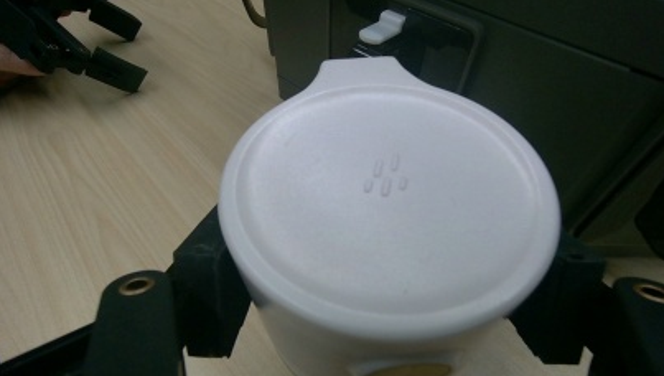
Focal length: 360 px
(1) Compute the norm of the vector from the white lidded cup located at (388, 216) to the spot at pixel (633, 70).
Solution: 10 cm
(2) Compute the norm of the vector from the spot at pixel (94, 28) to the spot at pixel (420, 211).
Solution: 42 cm
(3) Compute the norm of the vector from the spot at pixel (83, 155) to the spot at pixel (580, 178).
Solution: 30 cm
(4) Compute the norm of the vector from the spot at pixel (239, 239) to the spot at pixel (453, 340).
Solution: 4 cm
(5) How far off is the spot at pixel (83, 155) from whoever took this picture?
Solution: 25 cm
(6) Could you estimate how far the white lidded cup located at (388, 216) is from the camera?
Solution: 7 cm
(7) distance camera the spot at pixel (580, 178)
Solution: 14 cm
